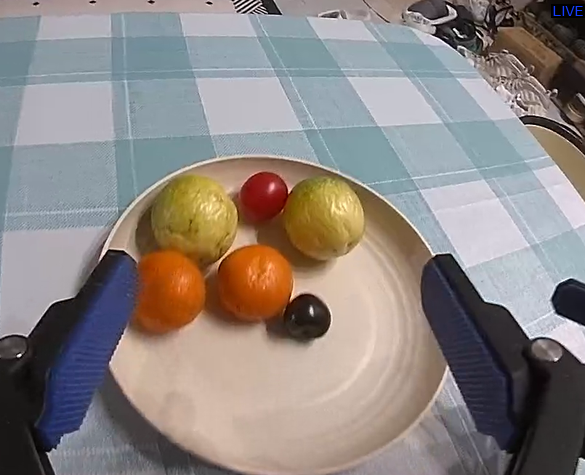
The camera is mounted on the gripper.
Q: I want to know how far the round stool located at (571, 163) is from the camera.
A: 0.84 m
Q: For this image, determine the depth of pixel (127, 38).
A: 0.41 m
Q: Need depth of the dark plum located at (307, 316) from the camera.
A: 0.26 m
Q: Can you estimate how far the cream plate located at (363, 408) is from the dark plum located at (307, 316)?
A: 0.07 m
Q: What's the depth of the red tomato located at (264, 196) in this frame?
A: 0.30 m
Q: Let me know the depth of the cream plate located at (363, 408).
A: 0.25 m
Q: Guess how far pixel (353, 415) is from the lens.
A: 0.25 m
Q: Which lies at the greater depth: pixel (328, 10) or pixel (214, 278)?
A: pixel (328, 10)
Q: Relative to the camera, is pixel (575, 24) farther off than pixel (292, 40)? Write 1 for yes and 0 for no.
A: 1
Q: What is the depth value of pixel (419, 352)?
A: 0.27 m
